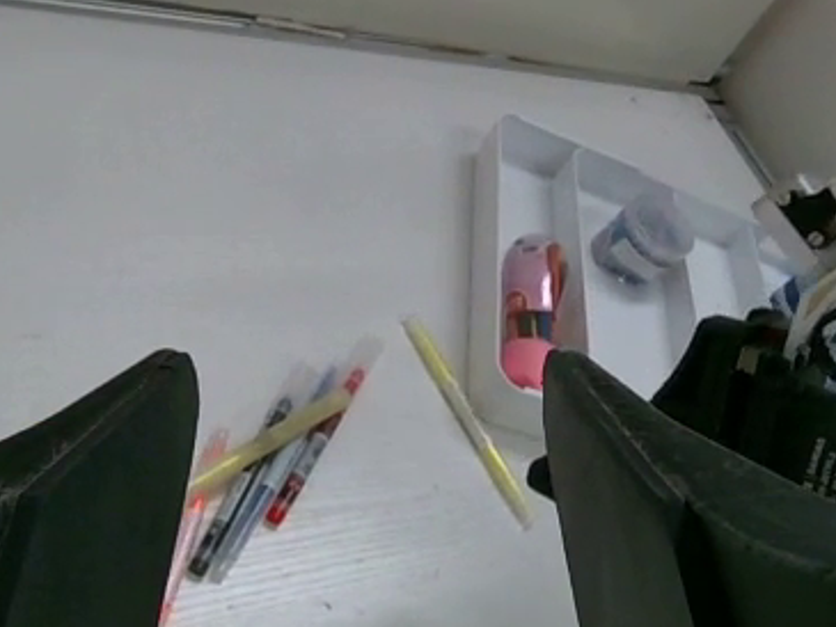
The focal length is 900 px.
1. From the camera's view, which way would the pink cap @ (521, 358) have to be slid to move it away from the gripper, left or right?
right
2. Which side of the pink cap @ (521, 358) is its far side from the gripper, right or left, as the camera sees it?
right
